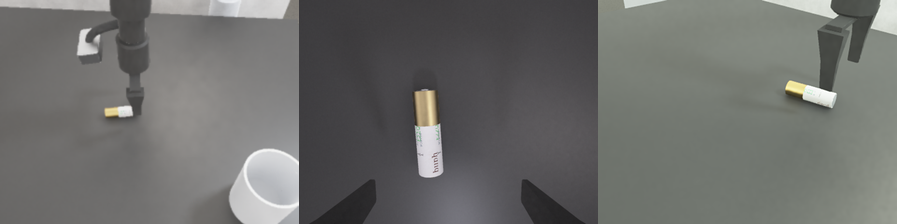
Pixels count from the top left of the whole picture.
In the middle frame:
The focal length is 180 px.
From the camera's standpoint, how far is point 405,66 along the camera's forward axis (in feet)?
0.52

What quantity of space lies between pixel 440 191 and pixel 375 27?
15.6 centimetres

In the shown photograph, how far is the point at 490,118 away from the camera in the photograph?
16.5 centimetres

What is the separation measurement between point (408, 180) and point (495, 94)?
0.11 m

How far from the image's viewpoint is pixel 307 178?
0.17 m

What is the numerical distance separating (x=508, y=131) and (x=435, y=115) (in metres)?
0.07

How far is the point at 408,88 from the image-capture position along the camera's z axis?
0.527 ft

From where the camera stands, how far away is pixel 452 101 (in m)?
0.16

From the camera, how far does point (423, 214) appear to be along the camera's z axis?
17.4 cm

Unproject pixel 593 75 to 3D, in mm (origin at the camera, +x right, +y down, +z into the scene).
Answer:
(128, -32, 163)

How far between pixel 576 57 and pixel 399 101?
0.525ft

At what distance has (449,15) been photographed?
0.15m

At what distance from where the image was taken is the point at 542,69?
161 mm

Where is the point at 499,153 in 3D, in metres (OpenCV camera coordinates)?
(0.047, 0.038, 0.169)

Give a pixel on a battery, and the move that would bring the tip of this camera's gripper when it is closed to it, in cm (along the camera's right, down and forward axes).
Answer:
(427, 133), offset (-1.6, -3.7, 1.9)
